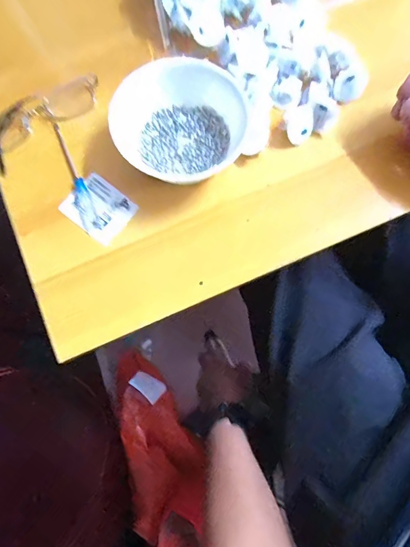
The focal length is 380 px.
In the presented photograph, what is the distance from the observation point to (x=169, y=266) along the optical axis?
0.340 meters

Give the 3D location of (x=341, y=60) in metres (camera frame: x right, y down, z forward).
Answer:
(0.131, -0.204, 0.365)

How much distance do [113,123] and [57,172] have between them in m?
0.078

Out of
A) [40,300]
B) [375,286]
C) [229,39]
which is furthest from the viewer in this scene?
[375,286]

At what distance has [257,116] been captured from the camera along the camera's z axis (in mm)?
363

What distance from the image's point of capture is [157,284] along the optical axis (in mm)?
339

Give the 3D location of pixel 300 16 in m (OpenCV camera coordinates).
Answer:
(0.093, -0.252, 0.373)

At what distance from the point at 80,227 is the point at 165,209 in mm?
79

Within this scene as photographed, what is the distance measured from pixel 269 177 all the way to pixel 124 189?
5.34 inches

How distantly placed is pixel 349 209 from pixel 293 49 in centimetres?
16.3

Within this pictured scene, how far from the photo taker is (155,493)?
59.7cm

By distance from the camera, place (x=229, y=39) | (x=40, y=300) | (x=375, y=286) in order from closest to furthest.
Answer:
(x=40, y=300), (x=229, y=39), (x=375, y=286)

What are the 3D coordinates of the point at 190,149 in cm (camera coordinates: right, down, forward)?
(-1.4, -11.7, 35.7)

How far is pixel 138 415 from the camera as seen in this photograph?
2.175 feet

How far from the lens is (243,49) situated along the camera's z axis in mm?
364

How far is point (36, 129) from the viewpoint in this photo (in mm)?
370

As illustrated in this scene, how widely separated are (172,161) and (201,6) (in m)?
0.156

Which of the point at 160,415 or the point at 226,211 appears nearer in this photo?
the point at 226,211

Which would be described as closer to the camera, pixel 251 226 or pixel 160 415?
pixel 251 226

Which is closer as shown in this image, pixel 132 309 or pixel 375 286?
pixel 132 309

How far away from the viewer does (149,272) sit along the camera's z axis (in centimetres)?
34.0

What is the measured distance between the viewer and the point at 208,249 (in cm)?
34.2

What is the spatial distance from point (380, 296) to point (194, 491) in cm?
44.4
